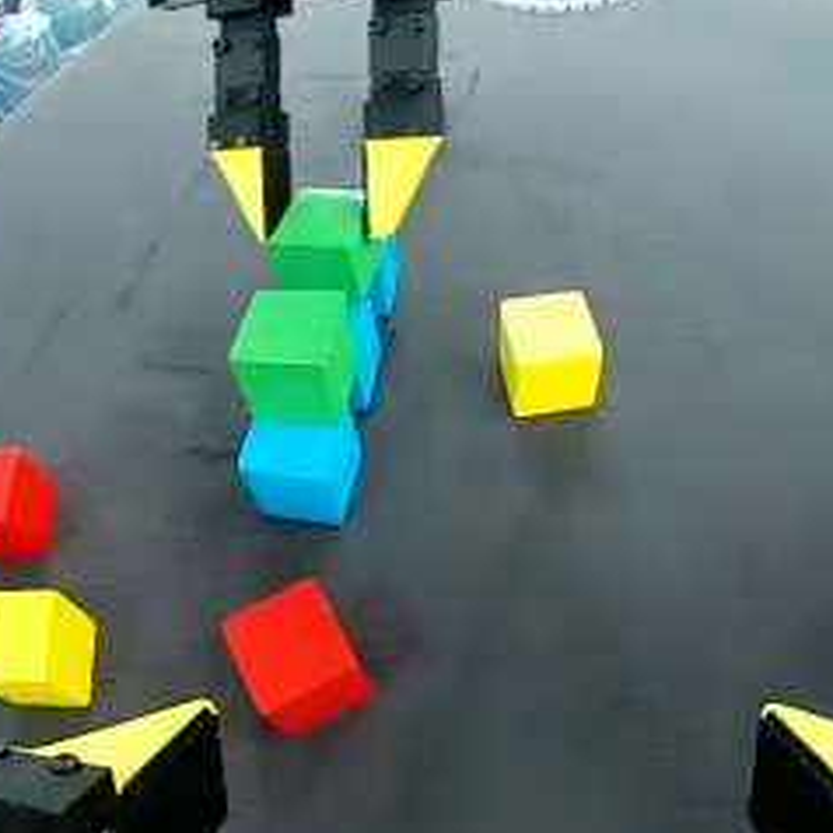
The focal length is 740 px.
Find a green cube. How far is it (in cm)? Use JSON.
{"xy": [292, 351], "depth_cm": 20.7}
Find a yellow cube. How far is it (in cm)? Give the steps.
Location: (547, 341)
Opposite edges: (545, 294), (559, 412)
Size in the image = √((559 − 545)² + (412 − 294)²) = 119 px
True size ≈ 4.2 cm
Distance from the camera = focal length × true size / size in the image = 740 × 4.2 / 119 = 26.1 cm
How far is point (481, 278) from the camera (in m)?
0.306
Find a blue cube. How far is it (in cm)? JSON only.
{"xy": [299, 467], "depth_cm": 21.9}
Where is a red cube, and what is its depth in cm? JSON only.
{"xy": [299, 666], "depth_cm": 18.6}
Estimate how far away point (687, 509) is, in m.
0.244
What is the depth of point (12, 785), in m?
0.060
